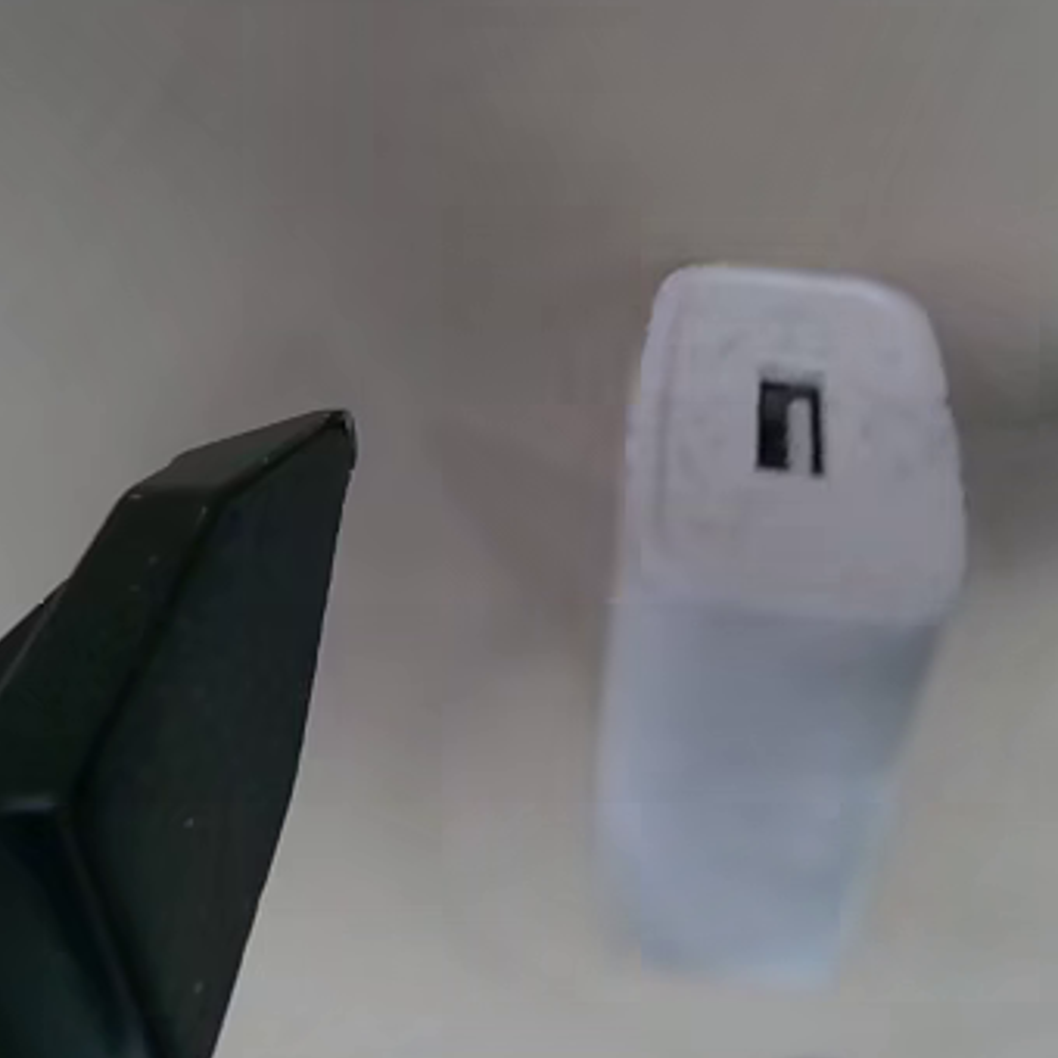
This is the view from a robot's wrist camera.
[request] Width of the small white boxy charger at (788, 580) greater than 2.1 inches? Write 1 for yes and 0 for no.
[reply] 0
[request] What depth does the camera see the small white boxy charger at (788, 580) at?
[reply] 8.4 centimetres from the camera.
